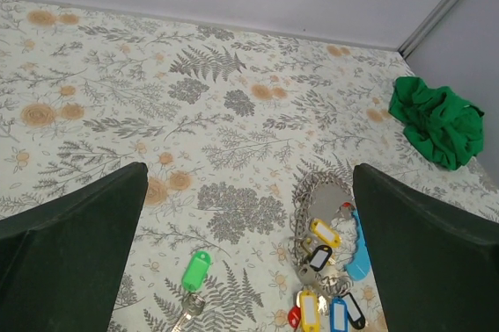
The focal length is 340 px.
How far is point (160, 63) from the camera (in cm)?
58.5
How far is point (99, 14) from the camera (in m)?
0.603
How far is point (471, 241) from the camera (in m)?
0.069
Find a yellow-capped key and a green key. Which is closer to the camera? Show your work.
Yellow-capped key: pixel (321, 230), depth ≈ 49.3 cm
Green key: pixel (196, 270), depth ≈ 39.4 cm
Compare the depths: 39.4 < 49.3
Closer: green key
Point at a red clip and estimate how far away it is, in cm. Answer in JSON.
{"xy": [294, 316], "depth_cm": 40.6}
